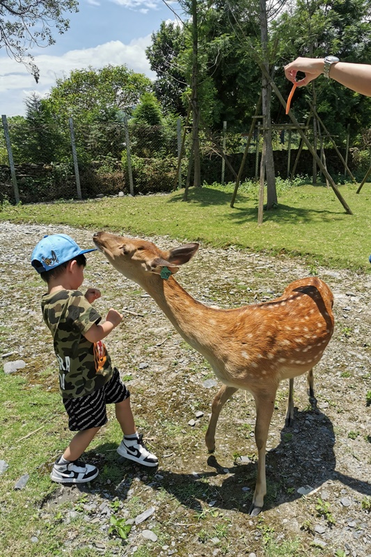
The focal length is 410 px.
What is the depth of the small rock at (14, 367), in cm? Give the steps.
Edge pixels: (3, 369), (25, 363)
Physical span ≈ 25.2 cm
Span in the image = √((25 − 3)² + (369 − 363)²) = 23 px
Distance from the camera = focal length × physical span / span in the image = 410 × 25.2 / 23 = 449.2 cm
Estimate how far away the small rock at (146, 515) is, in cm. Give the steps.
Edge pixels: (134, 522), (155, 508)
Physical span ≈ 16.1 cm
Span in the image = √((155 − 134)² + (522 − 508)²) = 25 px
Distance from the camera = focal length × physical span / span in the image = 410 × 16.1 / 25 = 264.0 cm
